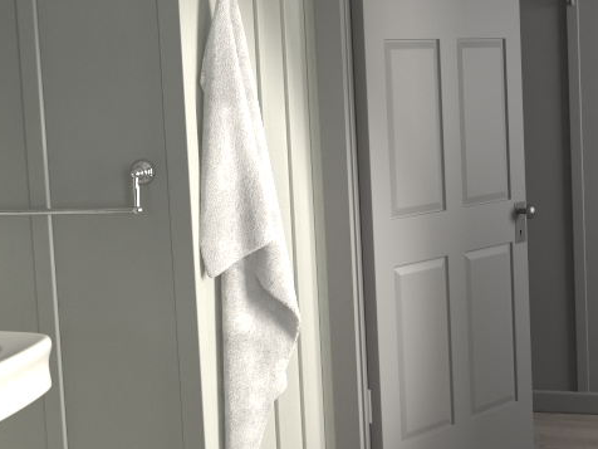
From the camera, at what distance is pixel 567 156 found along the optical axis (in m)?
4.55

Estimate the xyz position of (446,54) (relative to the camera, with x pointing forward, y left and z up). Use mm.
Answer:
(3713, -494, 568)

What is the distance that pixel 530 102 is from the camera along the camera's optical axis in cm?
456

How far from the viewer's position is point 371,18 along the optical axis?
136 inches

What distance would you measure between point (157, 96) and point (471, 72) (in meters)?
1.60

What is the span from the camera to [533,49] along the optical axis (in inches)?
178

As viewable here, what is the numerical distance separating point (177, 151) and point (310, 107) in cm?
102

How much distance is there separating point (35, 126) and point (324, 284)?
4.06ft

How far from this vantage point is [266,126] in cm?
304

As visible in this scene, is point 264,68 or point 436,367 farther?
point 436,367

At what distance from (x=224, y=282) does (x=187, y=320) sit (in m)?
0.16

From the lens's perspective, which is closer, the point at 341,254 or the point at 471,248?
the point at 341,254

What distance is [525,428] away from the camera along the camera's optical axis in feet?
13.5

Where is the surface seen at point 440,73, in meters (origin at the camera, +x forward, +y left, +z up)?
(3.70, -0.47, 0.50)

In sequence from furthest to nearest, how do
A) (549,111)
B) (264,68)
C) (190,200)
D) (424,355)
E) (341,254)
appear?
(549,111) → (424,355) → (341,254) → (264,68) → (190,200)

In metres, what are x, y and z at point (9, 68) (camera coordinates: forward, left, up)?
(2.62, 0.69, 0.37)

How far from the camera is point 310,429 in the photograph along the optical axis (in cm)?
345

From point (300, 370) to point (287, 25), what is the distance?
1.02m

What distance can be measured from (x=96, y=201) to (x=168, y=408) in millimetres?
513

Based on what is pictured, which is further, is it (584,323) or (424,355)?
(584,323)

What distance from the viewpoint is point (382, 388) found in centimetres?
358

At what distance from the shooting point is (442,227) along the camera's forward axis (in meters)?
3.74

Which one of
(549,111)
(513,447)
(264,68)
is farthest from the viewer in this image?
(549,111)
